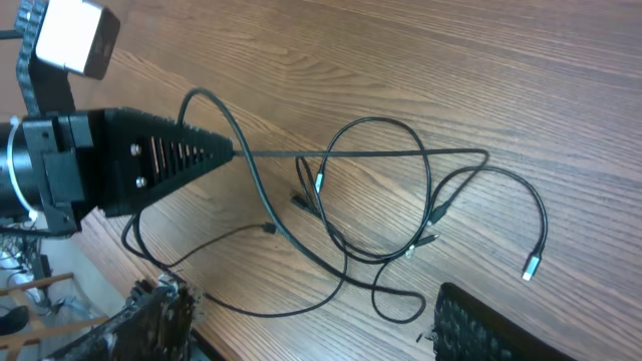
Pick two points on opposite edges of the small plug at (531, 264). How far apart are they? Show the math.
True size: about 3.2 cm
Opposite edges: (524, 279), (537, 253)
Size in pixels = sqrt((537 - 524)^2 + (279 - 253)^2) = 29 px
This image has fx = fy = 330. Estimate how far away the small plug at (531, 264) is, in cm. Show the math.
Distance from the camera = focal length * true size / size in pixels = 330 * 3.2 / 29 = 36.4 cm
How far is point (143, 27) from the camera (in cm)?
72.1
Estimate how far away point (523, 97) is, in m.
0.393
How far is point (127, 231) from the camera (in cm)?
63.9
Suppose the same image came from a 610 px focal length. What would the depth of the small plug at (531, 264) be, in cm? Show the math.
Distance from the camera = focal length * true size / size in pixels = 610 * 3.2 / 29 = 67.3 cm
